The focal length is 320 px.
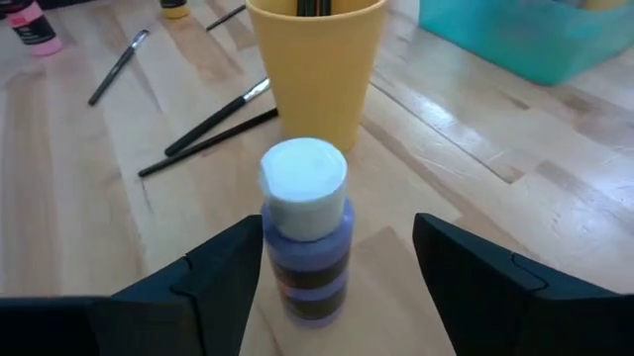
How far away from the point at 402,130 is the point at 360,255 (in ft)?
0.381

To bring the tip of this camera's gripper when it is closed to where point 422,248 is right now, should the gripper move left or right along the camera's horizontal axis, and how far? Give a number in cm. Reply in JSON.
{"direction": "right", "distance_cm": 2.4}

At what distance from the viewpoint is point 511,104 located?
0.892ft

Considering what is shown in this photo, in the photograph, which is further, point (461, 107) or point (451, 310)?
point (461, 107)

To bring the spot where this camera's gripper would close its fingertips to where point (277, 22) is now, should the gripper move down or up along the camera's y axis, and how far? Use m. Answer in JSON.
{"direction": "up", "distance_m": 0.095}

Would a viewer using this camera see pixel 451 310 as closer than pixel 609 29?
Yes

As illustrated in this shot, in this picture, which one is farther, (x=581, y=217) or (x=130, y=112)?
(x=130, y=112)

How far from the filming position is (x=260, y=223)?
0.332 ft

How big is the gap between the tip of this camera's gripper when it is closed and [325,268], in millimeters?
16

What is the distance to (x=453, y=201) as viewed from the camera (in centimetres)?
21.0

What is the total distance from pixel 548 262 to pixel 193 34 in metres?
0.410

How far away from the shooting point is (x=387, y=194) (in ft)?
0.710

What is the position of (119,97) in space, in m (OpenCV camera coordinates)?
(-0.187, -0.074, 0.306)

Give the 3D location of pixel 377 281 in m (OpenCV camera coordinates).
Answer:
(0.035, 0.059, 0.178)

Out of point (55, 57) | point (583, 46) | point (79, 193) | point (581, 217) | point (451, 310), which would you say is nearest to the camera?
point (451, 310)

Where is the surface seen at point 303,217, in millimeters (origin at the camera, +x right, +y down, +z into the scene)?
(-3, 12, 93)

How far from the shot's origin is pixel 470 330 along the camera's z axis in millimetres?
78

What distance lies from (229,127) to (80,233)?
0.422 feet

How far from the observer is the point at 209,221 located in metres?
0.209

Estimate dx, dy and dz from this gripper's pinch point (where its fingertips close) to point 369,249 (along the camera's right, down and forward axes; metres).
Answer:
(0.022, 0.026, 0.081)

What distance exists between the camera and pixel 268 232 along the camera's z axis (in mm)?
106

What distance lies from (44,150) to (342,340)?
0.907 ft

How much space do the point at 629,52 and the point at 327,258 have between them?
0.395 m

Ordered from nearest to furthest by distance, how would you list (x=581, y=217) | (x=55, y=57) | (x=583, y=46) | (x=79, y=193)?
(x=581, y=217) < (x=79, y=193) < (x=583, y=46) < (x=55, y=57)

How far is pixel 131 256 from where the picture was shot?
7.66 inches

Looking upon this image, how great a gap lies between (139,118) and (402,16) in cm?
31.7

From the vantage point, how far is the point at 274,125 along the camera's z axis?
26.9 centimetres
